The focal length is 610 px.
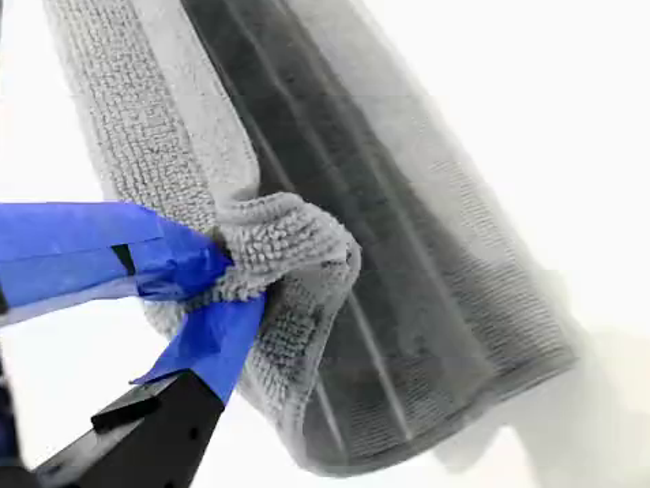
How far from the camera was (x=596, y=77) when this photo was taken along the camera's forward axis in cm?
15.5

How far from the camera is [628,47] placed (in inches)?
5.85

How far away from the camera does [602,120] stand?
6.09 inches

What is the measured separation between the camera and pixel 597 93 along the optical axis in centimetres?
15.5

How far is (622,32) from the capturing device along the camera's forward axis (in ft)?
0.491

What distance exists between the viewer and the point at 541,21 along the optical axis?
165 millimetres

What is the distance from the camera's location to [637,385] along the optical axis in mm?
151
